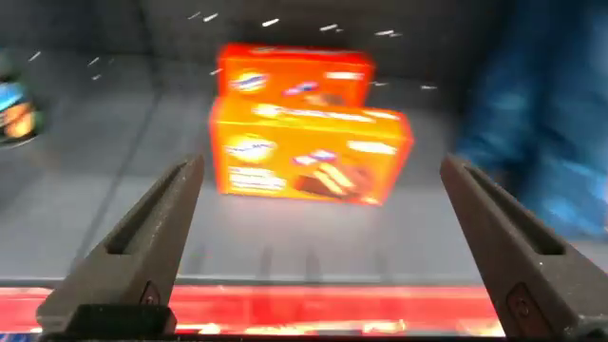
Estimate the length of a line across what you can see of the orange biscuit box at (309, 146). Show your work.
Actual span: about 10.1 cm
Opposite edges: (306, 197), (313, 105)
Span in pixels = sqrt((313 - 306)^2 + (197 - 105)^2) = 92 px
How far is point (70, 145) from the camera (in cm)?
36.7
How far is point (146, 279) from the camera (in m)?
0.07
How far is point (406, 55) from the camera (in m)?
0.47
